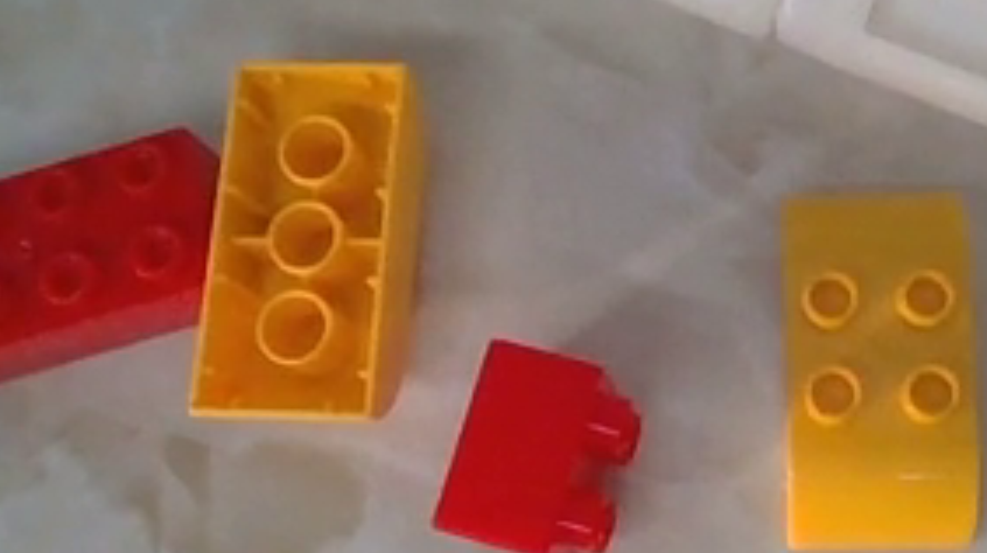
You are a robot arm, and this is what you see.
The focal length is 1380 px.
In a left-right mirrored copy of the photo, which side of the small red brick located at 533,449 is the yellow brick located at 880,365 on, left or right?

Left.

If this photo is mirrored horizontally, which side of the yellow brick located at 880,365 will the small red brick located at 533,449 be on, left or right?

Right.

